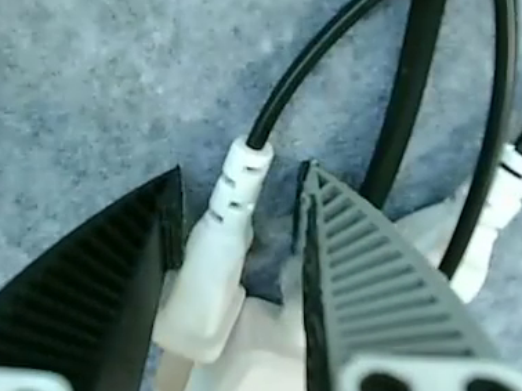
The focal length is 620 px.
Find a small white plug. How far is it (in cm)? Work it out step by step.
Position in the image: (196, 317)
Edge pixels: (181, 357), (267, 144)
Span in pixels = √((267 - 181)² + (357 - 144)²) = 230 px
Physical span ≈ 4.1 cm
Distance from the camera = focal length · physical span / span in pixels = 620 · 4.1 / 230 = 11.1 cm
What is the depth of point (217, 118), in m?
0.114
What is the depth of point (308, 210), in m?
0.107
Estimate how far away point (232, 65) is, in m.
0.110
